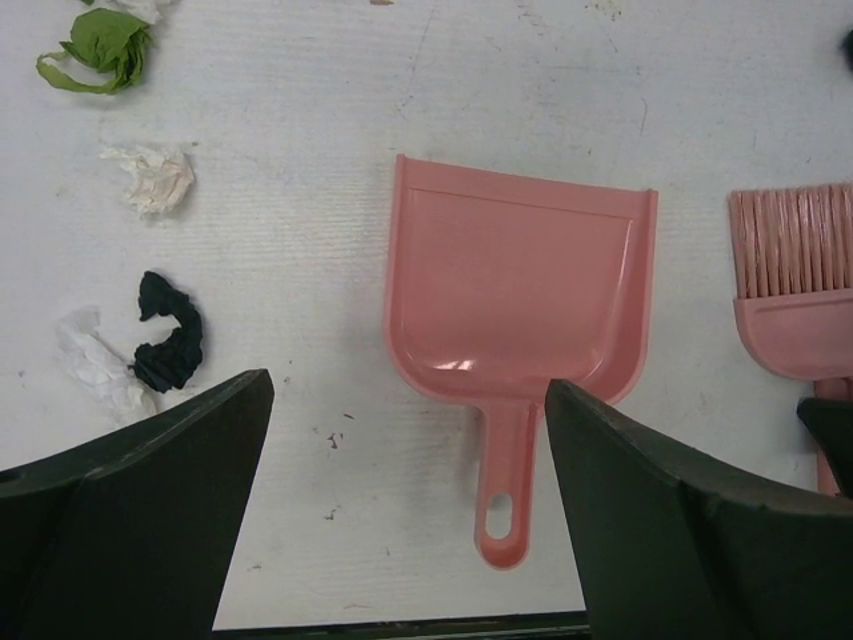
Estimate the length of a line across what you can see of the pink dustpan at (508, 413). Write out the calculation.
True size: about 20.4 cm
Endpoints: (497, 567), (527, 179)
Size in pixels = sqrt((527 - 497)^2 + (567 - 179)^2) = 389 px
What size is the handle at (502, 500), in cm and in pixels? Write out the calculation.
True size: about 8.0 cm
Endpoints: (496, 567), (511, 403)
Size in pixels = sqrt((511 - 496)^2 + (567 - 403)^2) = 165 px
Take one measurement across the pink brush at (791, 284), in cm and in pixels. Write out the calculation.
True size: about 11.0 cm
Endpoints: (791, 189), (791, 377)
Size in pixels = 377 - 189 = 188 px
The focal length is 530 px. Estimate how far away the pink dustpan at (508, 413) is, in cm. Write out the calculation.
Distance = focal length * true size / size in pixels = 530 * 20.4 / 389 = 27.8 cm
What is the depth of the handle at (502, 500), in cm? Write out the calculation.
Distance = focal length * true size / size in pixels = 530 * 8.0 / 165 = 25.7 cm
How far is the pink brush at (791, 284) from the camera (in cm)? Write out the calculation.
Distance = focal length * true size / size in pixels = 530 * 11.0 / 188 = 31.0 cm
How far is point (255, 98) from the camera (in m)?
0.274
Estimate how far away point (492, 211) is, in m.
0.289
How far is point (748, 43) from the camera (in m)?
0.295
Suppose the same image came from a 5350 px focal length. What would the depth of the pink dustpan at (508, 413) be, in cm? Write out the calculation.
Distance = focal length * true size / size in pixels = 5350 * 20.4 / 389 = 280.6 cm
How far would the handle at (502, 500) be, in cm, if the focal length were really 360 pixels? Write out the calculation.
Distance = focal length * true size / size in pixels = 360 * 8.0 / 165 = 17.5 cm
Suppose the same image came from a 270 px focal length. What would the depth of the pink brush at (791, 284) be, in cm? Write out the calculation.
Distance = focal length * true size / size in pixels = 270 * 11.0 / 188 = 15.8 cm
